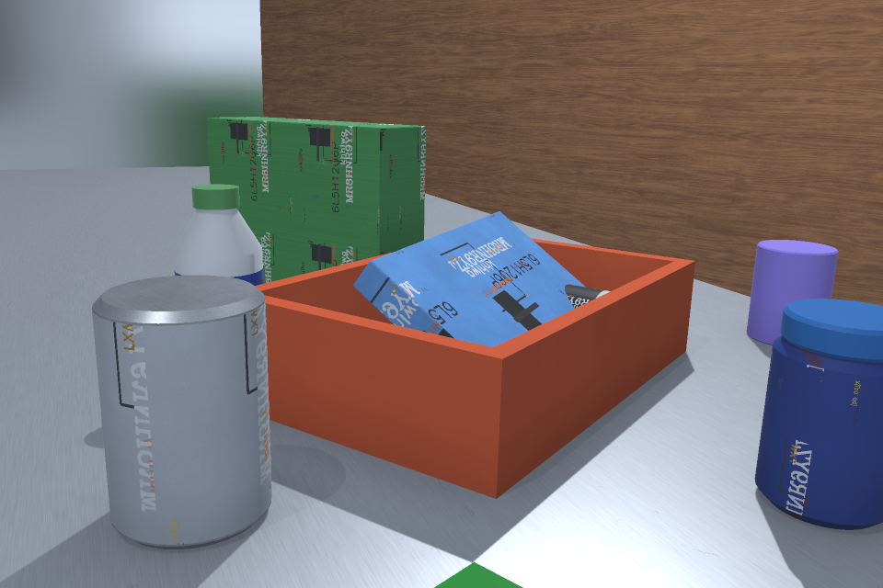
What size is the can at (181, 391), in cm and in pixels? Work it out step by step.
Real span ≈ 12.4 cm
Opposite edges: (177, 276), (187, 549)
Span in pixels = √((187 − 177)² + (549 − 276)²) = 273 px
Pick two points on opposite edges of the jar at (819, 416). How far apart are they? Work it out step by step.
Real span ≈ 11.0 cm
Opposite edges: (819, 299), (819, 525)
Span in pixels = 525 − 299 = 226 px
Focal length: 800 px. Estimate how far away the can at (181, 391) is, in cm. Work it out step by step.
Distance = focal length × real span / span in pixels = 800 × 12.4 / 273 = 36.3 cm
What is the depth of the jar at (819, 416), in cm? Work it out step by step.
Distance = focal length × real span / span in pixels = 800 × 11.0 / 226 = 38.9 cm
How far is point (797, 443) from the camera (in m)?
0.379
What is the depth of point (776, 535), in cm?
37.7
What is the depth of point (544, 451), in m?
0.444
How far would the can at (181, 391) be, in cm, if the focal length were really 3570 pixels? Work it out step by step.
Distance = focal length × real span / span in pixels = 3570 × 12.4 / 273 = 162.2 cm
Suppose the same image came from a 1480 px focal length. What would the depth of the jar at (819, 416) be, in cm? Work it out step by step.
Distance = focal length × real span / span in pixels = 1480 × 11.0 / 226 = 72.0 cm
